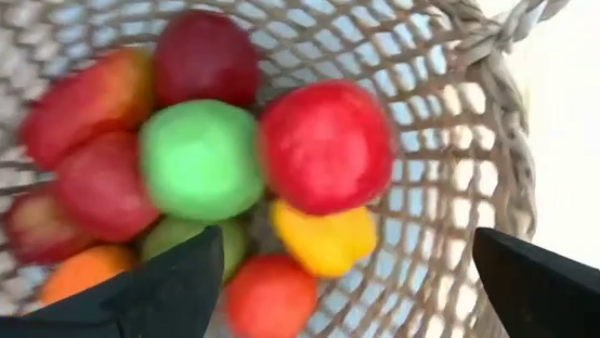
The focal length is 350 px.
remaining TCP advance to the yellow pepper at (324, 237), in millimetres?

115 millimetres more.

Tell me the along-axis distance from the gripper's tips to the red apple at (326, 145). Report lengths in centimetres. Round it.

Approx. 8 centimetres.

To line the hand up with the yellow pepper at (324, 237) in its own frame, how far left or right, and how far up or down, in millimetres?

Move 9 millimetres left and 65 millimetres down.

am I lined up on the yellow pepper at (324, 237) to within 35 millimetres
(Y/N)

N

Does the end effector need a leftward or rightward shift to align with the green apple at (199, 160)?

For the green apple at (199, 160), it's left.

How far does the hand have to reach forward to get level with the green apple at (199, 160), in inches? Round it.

4 inches from the fingertips.

